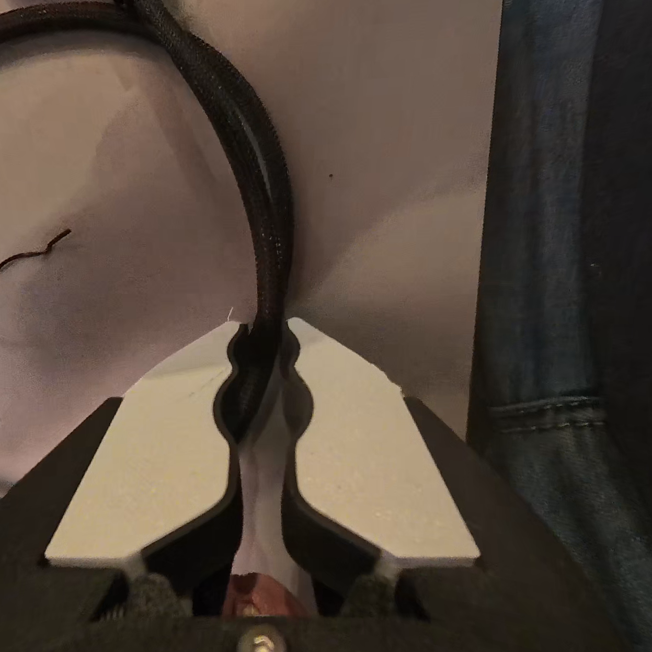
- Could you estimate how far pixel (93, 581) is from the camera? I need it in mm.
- 53 millimeters
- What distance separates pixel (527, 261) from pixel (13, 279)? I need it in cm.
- 19.9 centimeters
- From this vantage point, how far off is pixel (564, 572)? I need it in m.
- 0.064 meters
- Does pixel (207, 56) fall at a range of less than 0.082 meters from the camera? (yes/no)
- no
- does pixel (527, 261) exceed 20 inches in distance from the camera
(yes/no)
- no
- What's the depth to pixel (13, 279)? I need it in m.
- 0.151 meters
